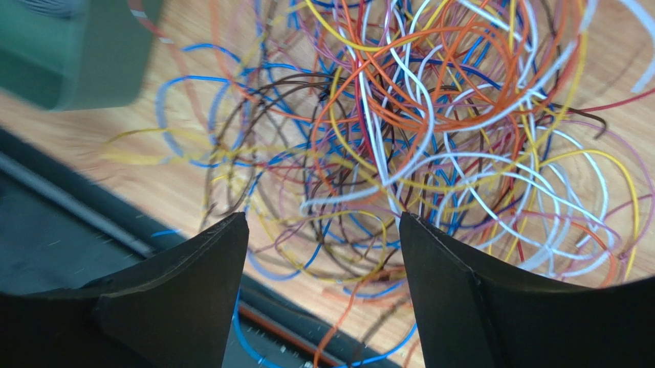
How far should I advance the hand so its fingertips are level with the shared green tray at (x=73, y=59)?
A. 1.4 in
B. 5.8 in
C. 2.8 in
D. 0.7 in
C
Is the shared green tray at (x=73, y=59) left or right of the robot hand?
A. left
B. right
A
